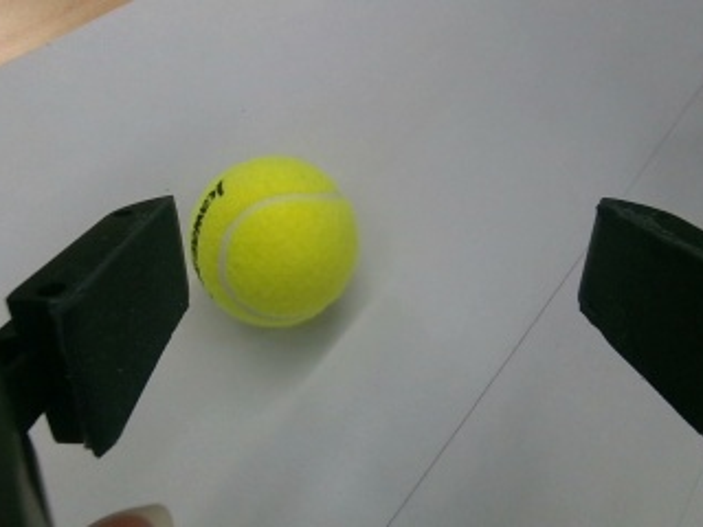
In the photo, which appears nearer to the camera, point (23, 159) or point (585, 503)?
point (585, 503)

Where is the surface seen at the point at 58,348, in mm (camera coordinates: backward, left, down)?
(-65, 40, 12)

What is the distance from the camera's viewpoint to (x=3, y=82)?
0.838 feet

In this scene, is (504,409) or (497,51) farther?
(497,51)

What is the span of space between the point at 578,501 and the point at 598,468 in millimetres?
17

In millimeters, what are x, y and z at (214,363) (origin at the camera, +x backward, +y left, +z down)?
(-200, 57, 42)

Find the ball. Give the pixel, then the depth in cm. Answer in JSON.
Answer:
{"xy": [275, 240], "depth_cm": 16.3}

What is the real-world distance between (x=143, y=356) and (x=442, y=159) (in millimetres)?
216

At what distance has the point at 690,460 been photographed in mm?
208

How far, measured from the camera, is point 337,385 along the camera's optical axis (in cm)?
20.2

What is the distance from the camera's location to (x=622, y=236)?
0.285 feet

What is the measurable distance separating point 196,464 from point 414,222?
0.15 m

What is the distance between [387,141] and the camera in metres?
0.27

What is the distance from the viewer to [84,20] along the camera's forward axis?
1.032 feet

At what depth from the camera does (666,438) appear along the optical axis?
21.1cm

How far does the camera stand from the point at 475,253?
241 millimetres

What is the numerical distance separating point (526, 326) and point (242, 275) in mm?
138

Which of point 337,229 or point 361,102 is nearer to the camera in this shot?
point 337,229
